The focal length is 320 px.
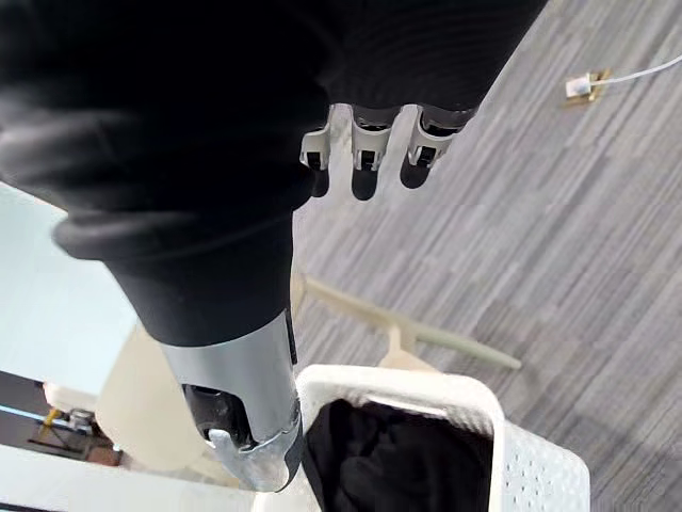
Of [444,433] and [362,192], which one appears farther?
[444,433]

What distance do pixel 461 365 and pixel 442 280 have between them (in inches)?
11.47

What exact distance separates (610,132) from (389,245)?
0.791 metres

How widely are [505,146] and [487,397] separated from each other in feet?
3.534

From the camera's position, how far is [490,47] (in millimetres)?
72

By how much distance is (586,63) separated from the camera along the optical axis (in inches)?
36.65

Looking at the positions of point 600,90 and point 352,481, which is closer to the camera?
point 352,481

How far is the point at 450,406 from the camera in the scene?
0.837ft

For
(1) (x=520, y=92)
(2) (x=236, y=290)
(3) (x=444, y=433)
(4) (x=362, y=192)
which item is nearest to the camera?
(2) (x=236, y=290)

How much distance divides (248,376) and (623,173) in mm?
955

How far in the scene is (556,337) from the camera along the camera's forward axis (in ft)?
2.254

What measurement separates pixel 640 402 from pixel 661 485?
12.3 centimetres

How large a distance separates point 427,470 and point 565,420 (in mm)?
501

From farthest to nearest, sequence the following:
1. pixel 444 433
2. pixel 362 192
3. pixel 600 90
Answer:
pixel 600 90, pixel 444 433, pixel 362 192

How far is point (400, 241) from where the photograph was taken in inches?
52.82

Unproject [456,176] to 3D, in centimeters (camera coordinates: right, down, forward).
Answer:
(46.9, -34.3, 121.8)

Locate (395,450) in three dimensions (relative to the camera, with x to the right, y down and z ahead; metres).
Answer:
(0.061, 0.174, 0.307)

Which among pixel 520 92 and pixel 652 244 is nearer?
pixel 652 244

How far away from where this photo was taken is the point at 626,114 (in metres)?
0.766

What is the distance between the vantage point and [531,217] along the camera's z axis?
86.6 centimetres

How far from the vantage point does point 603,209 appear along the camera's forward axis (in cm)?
71.8

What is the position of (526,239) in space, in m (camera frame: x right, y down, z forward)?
(0.510, -0.074, 0.847)

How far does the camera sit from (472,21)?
63mm
